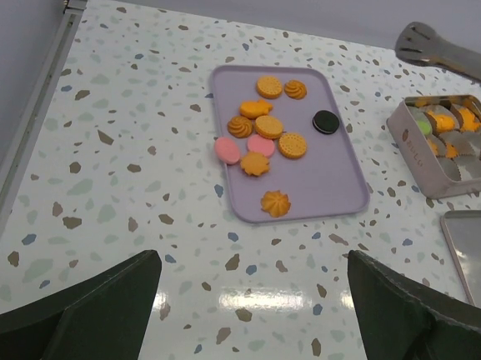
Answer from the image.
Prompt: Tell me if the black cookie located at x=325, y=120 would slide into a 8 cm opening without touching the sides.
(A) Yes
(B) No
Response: (A)

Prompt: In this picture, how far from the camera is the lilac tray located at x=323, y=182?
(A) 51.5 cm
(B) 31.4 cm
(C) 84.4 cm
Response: (A)

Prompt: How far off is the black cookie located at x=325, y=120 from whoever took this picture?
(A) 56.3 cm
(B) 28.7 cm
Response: (A)

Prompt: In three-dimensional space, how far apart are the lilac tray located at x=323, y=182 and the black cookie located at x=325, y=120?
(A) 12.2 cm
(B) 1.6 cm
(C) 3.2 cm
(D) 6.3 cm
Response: (A)

